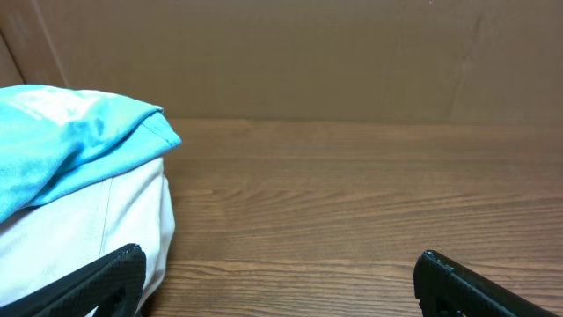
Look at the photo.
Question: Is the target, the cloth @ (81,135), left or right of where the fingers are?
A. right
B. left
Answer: B. left

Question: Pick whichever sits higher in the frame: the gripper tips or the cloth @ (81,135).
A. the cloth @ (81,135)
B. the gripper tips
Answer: A. the cloth @ (81,135)

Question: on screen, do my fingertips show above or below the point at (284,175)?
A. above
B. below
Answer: B. below

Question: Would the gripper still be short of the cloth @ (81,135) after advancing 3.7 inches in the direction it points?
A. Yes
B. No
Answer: A. Yes

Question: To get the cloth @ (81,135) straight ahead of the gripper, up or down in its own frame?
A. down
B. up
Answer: A. down

